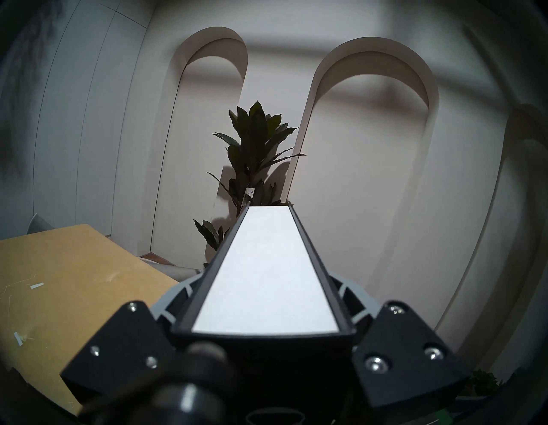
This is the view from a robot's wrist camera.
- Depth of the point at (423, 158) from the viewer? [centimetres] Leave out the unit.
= 115.3
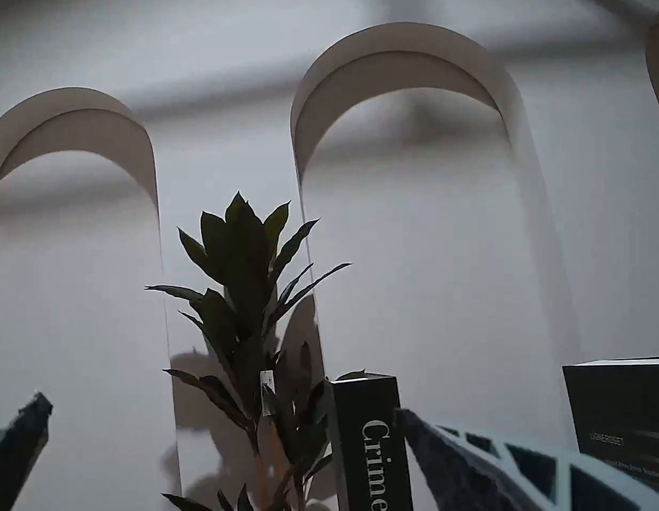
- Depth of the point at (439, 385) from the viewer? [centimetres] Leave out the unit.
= 180.7
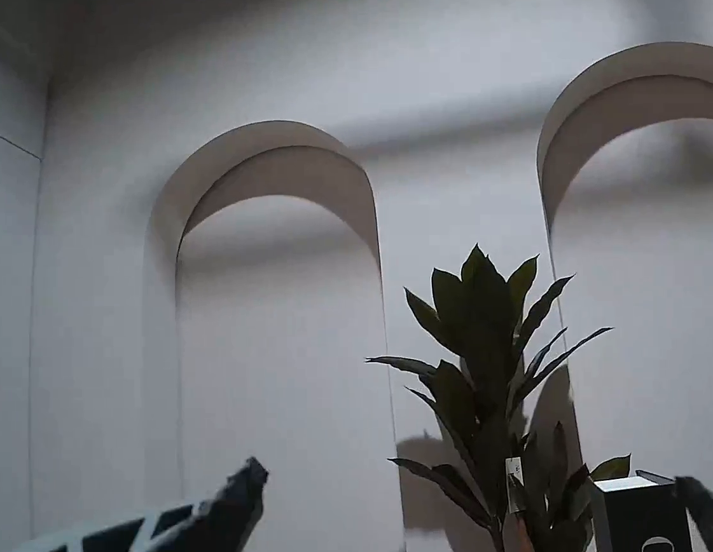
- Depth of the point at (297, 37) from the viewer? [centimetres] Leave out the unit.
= 215.1
